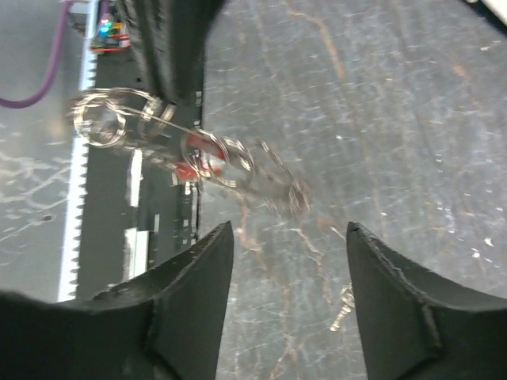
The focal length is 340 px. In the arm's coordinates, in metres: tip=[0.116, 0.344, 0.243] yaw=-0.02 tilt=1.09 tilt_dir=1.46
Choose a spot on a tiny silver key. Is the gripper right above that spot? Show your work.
Tiny silver key: at (333, 326)
Where the gripper would land: (255, 247)
Offset right in the picture ≈ 0.087 m
Offset up in the picture ≈ -0.085 m
Picture right, in the arm's axes = (cos(yaw), sin(yaw)) = (cos(-0.02), sin(-0.02)) = (1.000, -0.020)
Picture up, in the arm's axes = (-sin(yaw), cos(yaw)) = (0.020, 1.000)
Move = offset right * picture right + offset up * picture up = 0.087 * (1.000, -0.020) + (-0.085) * (0.020, 1.000) = (0.085, -0.087) m
Target = tip + move = (0.116, 0.344) + (0.085, -0.087) = (0.201, 0.257) m
Distance to move = sqrt(0.085^2 + (-0.087)^2) = 0.122 m
Lined up (within 0.02 m)? 0.122 >= 0.02, so no
